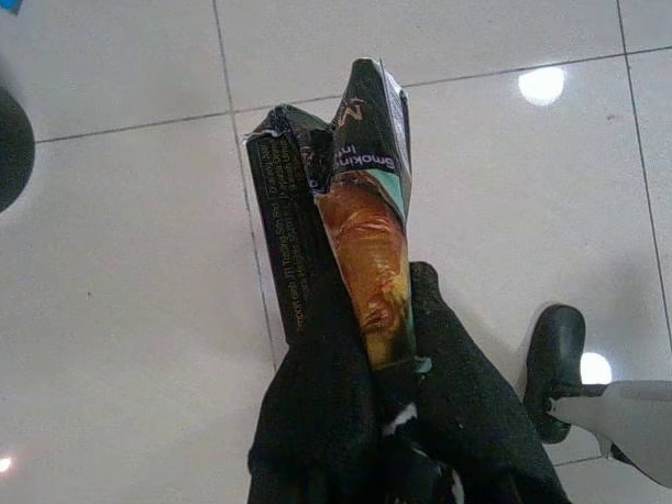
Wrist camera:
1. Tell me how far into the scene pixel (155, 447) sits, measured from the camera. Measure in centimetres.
about 58.9 cm
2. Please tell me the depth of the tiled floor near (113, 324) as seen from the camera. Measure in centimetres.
about 58.5 cm
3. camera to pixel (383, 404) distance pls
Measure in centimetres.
about 6.2 cm
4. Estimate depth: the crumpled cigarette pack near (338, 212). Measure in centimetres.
about 7.9 cm
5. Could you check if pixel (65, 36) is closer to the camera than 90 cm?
yes
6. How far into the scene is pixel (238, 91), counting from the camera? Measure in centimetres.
about 58.9 cm
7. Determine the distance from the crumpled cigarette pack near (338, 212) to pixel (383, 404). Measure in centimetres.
about 3.3 cm
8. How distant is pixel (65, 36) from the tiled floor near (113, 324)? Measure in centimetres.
about 38.4 cm
